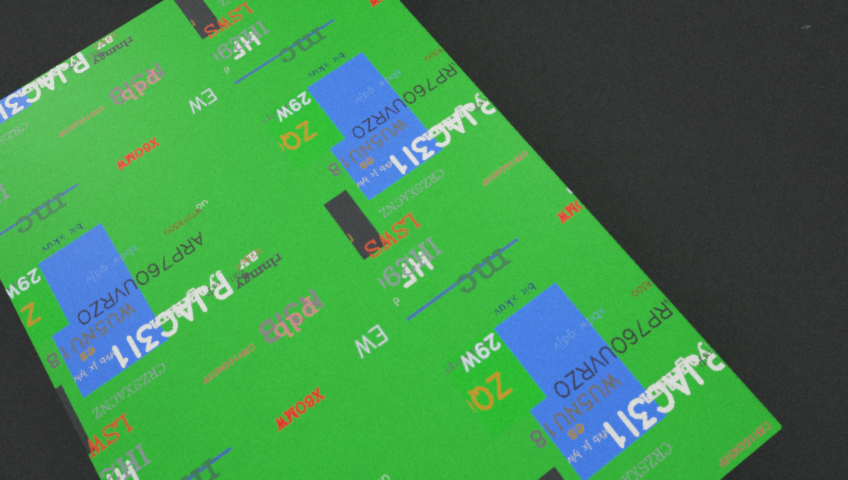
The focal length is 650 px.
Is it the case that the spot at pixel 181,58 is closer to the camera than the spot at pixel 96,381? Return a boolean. false
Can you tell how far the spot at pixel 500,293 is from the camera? 186 mm, roughly.
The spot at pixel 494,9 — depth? Close to 252 mm.
